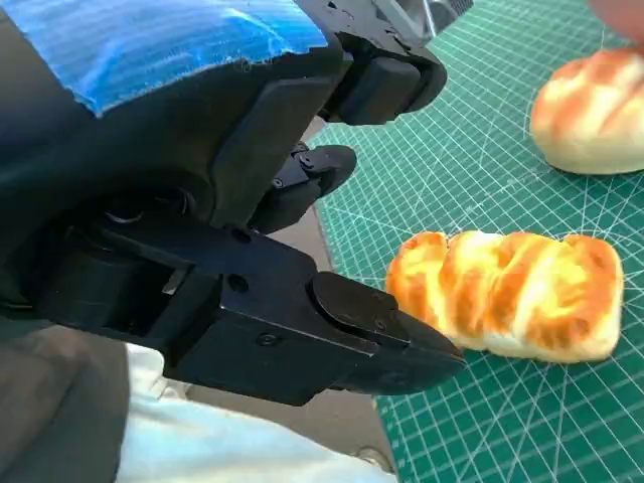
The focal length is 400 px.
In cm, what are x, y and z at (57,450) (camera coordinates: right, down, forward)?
(-14.7, 11.5, 21.9)

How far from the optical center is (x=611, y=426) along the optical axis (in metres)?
0.16

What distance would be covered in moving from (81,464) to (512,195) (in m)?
0.31

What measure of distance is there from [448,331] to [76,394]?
0.738 feet

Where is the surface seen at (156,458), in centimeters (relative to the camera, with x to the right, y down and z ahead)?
(-11.5, 15.0, 27.4)

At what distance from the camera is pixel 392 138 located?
1.230 feet

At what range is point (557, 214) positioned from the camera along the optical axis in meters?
0.23

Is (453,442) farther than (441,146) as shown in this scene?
No

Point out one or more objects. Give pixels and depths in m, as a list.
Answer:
- long bread (507, 292): 0.169 m

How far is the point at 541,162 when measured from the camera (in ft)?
0.84

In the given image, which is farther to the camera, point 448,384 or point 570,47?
point 570,47

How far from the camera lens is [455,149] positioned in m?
0.31

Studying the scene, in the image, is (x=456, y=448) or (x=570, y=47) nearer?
(x=456, y=448)

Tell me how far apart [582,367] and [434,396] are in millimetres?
72

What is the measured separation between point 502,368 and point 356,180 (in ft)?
0.73

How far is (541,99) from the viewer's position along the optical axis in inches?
8.87

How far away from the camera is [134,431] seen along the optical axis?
274 millimetres

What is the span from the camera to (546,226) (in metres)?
0.23
